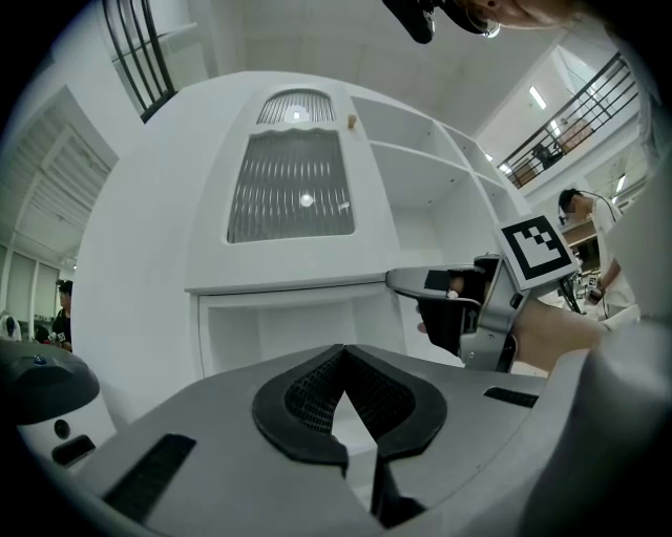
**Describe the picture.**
A fisheye view past black gripper jaws shows a white cabinet with ribbed glass and open shelves, a hand-held device with a square black-and-white marker, and people in the background.

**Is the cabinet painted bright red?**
No, it's white

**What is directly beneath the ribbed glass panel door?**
An open white compartment

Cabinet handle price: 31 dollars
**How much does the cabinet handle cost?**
31 dollars

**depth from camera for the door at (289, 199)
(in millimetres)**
roughly 227 mm

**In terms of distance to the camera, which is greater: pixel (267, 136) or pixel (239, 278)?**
pixel (267, 136)

